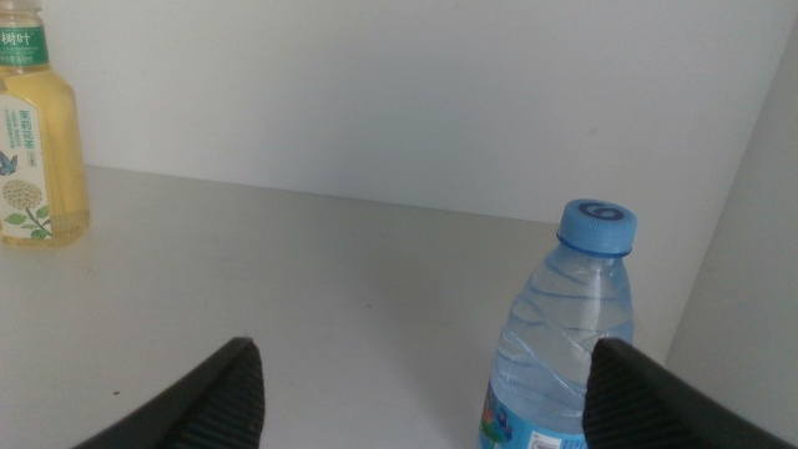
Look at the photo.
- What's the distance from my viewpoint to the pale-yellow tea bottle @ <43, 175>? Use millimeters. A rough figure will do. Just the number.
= 454
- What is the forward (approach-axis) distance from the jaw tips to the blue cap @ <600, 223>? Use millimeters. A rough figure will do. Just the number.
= 119
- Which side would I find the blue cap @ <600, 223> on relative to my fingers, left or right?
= right
